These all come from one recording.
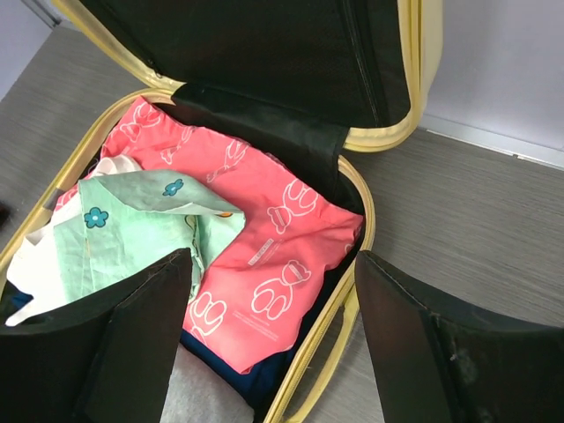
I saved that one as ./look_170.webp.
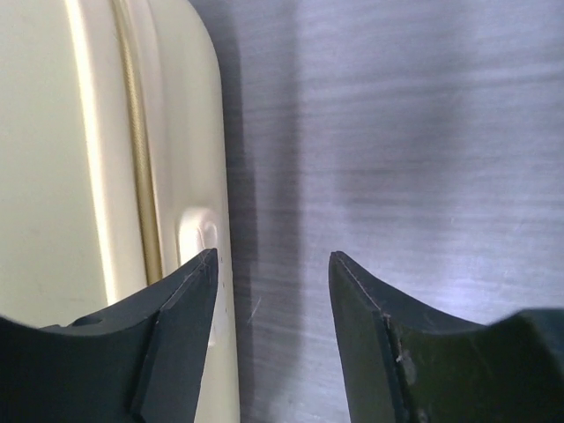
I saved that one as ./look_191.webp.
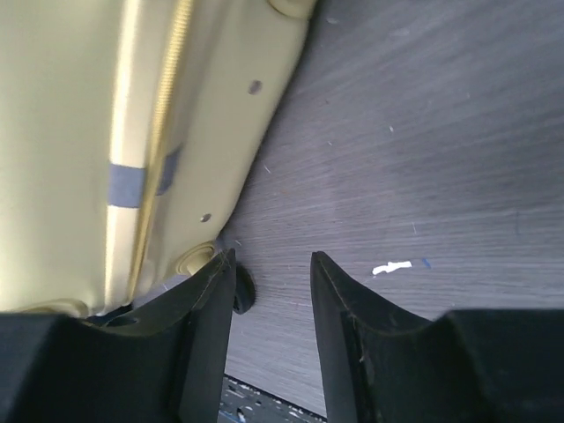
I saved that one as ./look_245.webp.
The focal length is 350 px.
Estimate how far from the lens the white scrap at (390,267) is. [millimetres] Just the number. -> 236
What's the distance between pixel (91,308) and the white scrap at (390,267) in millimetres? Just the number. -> 229
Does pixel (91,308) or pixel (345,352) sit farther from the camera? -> pixel (91,308)
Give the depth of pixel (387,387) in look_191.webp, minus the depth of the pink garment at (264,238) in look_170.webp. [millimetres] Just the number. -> -306
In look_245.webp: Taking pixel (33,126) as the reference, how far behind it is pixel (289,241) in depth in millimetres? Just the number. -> 149
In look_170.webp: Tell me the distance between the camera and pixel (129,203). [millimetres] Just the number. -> 366
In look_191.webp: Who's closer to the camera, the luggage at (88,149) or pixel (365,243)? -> luggage at (88,149)
